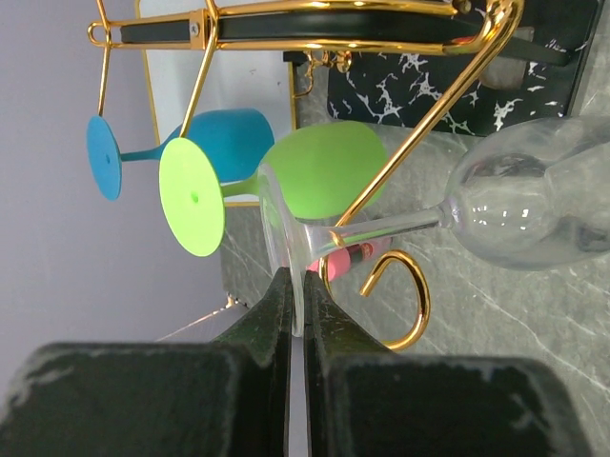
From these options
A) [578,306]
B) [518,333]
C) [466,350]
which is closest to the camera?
[578,306]

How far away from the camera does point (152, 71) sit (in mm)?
524

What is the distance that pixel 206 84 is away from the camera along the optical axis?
0.519 meters

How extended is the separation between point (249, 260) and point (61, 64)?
424 millimetres

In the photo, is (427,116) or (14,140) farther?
(14,140)

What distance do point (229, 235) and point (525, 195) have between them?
0.640 meters

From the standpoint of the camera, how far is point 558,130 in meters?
0.158

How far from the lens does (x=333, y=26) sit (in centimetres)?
15.0

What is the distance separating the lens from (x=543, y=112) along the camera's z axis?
12.69 inches

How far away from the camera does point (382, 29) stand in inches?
5.79

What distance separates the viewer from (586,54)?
0.995ft

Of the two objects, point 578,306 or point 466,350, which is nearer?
point 578,306

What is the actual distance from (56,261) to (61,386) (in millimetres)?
632

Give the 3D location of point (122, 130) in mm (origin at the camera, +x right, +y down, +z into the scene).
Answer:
(-288, -159, 588)

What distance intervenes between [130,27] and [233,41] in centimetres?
12.6

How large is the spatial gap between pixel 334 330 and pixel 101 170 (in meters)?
0.334

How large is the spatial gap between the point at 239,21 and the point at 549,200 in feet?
0.535

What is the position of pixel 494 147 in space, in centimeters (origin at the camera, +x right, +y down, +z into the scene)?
(8.4, -3.7, 16.4)

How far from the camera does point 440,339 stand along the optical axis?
18.66 inches

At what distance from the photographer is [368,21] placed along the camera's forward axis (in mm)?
146

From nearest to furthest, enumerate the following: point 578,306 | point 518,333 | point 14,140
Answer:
point 578,306
point 518,333
point 14,140

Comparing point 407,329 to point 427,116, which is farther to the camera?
point 407,329

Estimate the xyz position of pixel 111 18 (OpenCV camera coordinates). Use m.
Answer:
(-0.282, -0.313, 0.542)
